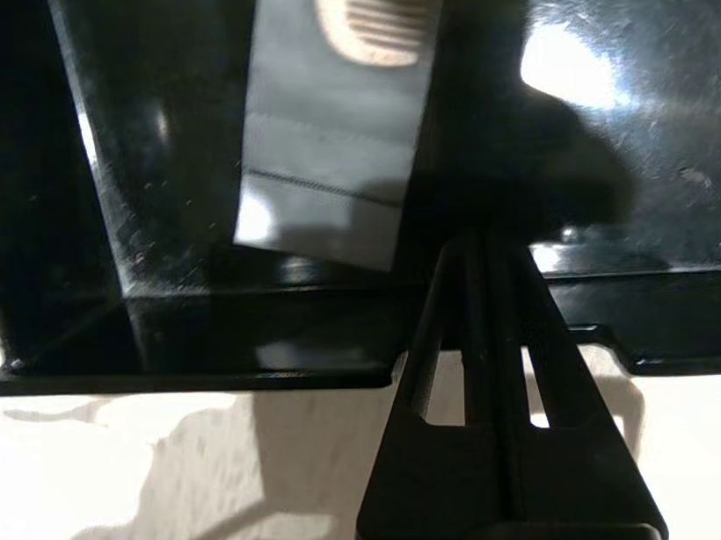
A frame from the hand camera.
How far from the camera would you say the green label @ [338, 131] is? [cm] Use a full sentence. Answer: As far as I can tell, the green label @ [338, 131] is 14.2 centimetres from the camera.
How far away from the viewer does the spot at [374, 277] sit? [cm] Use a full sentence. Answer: The camera sees the spot at [374, 277] at a depth of 15.5 centimetres.
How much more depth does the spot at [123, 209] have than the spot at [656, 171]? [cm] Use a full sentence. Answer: The extra depth of the spot at [123, 209] over the spot at [656, 171] is 2.4 centimetres.
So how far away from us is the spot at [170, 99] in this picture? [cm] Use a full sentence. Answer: From the viewpoint of this photo, the spot at [170, 99] is 14.6 centimetres away.
